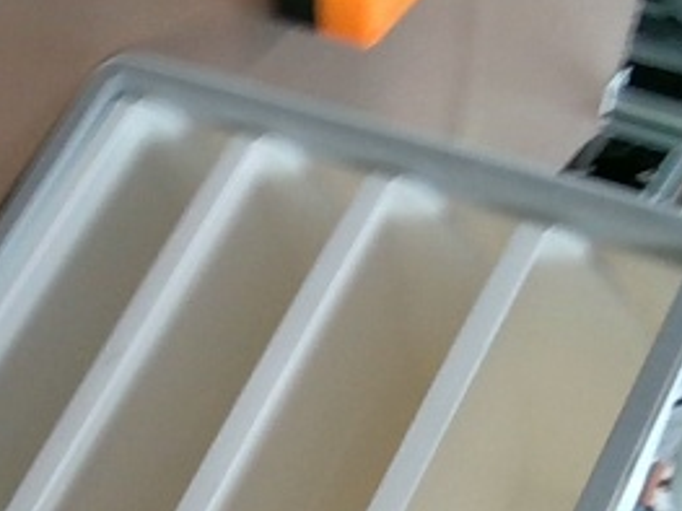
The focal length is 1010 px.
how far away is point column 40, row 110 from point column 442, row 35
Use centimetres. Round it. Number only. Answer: 46
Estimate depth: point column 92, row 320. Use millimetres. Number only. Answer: 438
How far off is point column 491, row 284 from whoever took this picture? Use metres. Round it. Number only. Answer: 0.40
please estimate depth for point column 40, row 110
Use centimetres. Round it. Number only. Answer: 46
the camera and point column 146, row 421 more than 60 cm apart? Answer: No.
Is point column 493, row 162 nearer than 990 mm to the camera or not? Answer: Yes.
